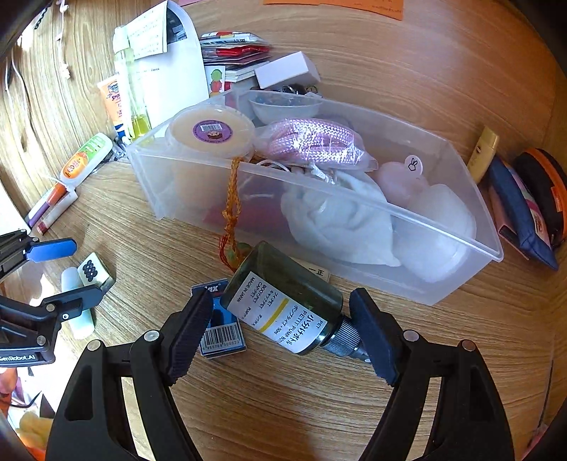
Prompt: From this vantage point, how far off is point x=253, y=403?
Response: Somewhere near 9.5 centimetres.

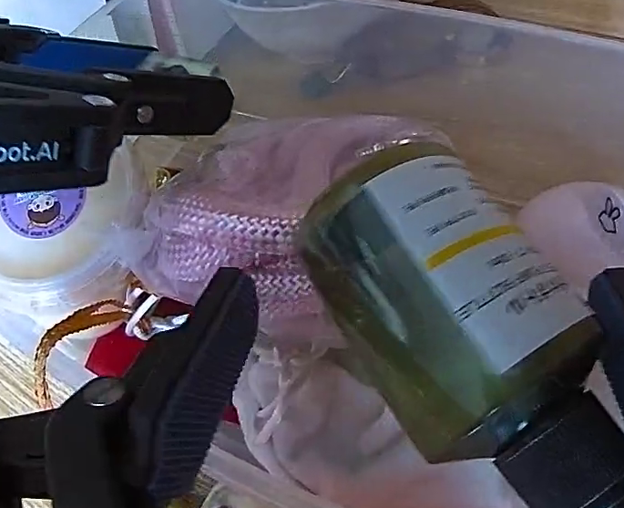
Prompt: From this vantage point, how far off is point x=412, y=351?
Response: Somewhere near 9.2 centimetres.

